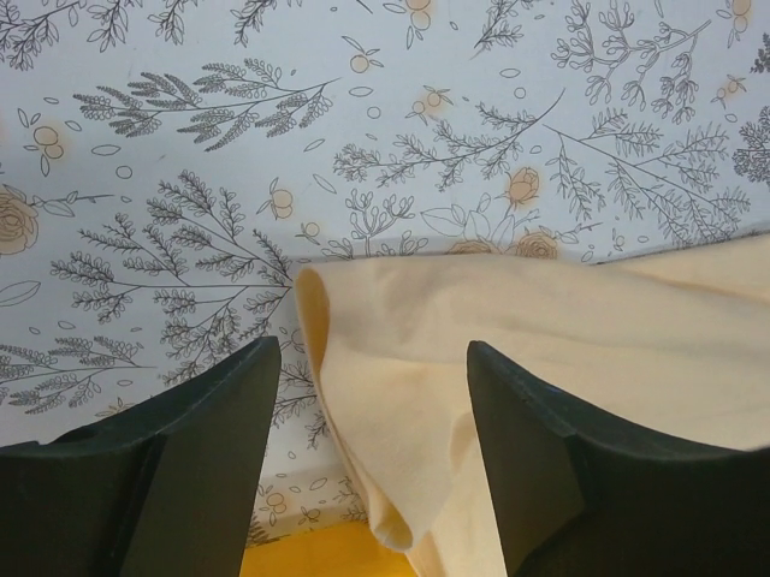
From the fingertips, the distance to the cream cloth at pixel (x=658, y=337) comes to 0.222 meters.
